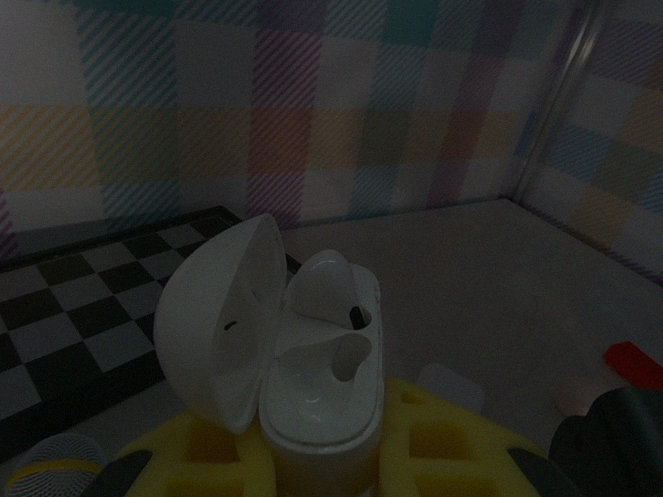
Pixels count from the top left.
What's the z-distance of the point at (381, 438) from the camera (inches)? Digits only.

2.5

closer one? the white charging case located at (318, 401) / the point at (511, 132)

white charging case located at (318, 401)

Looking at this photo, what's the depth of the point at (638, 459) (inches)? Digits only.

4.7

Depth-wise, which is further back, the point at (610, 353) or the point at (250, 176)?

point at (250, 176)

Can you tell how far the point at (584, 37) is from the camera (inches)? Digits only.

28.3

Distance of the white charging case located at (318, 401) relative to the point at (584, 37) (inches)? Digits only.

34.7

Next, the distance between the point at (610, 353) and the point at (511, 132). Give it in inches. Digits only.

19.0

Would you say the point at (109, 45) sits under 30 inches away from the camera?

yes

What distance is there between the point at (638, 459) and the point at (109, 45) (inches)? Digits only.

19.2

